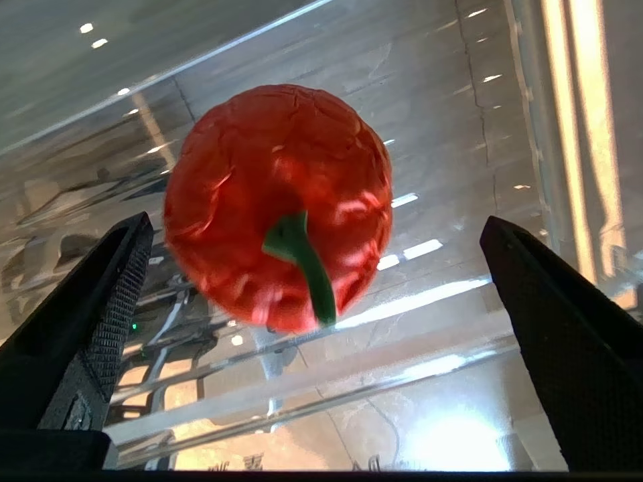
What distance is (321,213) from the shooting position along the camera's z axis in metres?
0.112

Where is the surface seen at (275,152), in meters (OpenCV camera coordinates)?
(-0.012, -0.022, 0.108)

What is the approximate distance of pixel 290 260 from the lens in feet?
0.359

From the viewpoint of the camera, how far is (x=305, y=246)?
107 mm

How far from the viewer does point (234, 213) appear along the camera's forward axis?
0.111m

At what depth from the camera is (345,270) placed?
0.391ft

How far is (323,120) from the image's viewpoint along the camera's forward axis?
0.114 meters

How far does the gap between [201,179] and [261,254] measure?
0.082 ft

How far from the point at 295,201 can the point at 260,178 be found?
1.0 centimetres

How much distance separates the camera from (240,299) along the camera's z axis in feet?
0.391

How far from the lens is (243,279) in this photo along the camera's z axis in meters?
0.116

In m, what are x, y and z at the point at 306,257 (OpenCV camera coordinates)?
(-0.004, 0.004, 0.106)

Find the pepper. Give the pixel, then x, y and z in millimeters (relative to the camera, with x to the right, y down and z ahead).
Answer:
(282, 201), at (-10, -10, 110)
